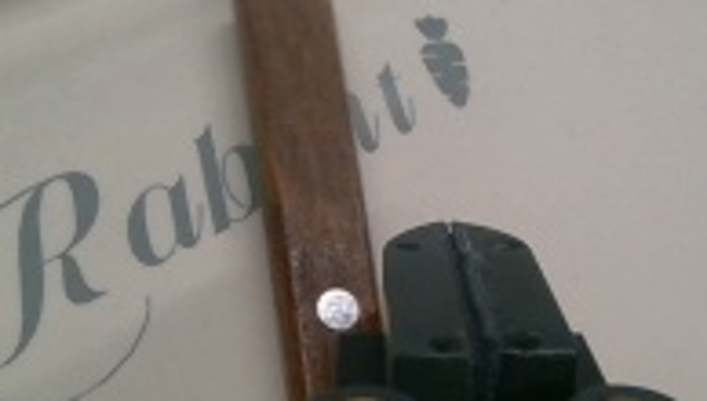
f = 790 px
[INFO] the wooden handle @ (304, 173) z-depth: 116 mm.
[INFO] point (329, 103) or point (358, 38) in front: Point (329, 103).
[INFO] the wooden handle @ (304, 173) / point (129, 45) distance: 41 mm.
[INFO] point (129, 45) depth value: 134 mm.
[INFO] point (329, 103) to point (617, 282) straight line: 57 mm.
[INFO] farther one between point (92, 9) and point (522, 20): Point (522, 20).
